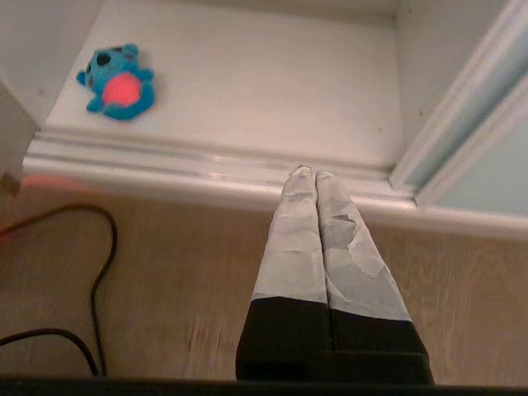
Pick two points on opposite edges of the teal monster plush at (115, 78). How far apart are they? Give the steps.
Actual size ≈ 15.2 cm
Opposite edges: (105, 48), (130, 119)
Size in the image = √((130 - 105)² + (119 - 48)²) = 75 px
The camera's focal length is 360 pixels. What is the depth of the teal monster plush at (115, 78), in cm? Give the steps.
Depth = focal length · actual size / size in the image = 360 · 15.2 / 75 = 73.0 cm
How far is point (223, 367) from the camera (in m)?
0.632
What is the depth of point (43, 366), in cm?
60.6
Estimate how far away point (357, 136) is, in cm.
76.7
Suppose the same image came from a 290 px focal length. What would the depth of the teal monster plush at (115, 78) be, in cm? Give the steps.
Depth = focal length · actual size / size in the image = 290 · 15.2 / 75 = 58.8 cm
